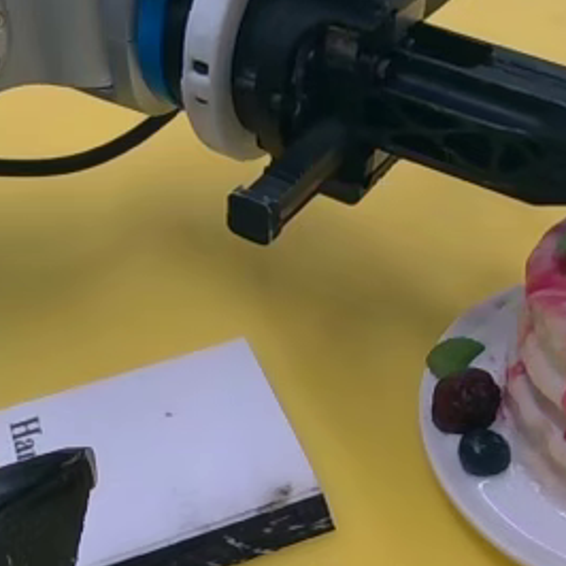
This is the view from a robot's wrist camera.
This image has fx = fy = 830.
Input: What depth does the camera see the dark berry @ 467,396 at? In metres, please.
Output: It's about 0.236 m away.
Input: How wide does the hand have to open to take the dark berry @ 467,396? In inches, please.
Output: Probably around 0.7 in.
